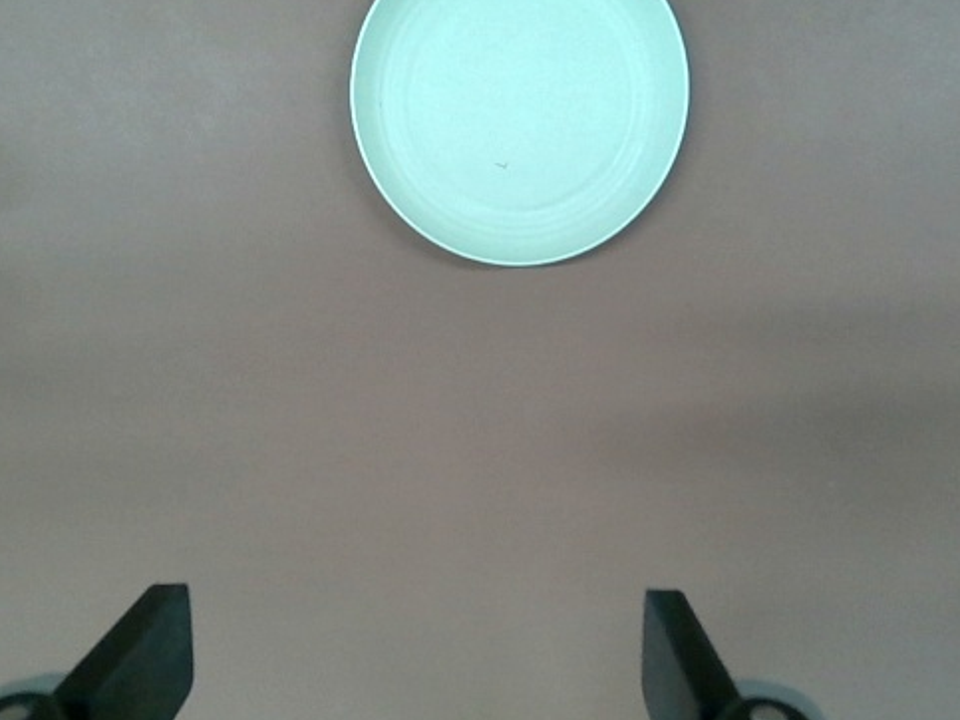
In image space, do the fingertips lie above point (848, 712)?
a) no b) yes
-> b
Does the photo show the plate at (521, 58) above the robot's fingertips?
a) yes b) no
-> a
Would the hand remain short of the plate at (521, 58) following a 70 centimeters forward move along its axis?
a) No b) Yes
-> a
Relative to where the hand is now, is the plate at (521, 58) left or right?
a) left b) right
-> b
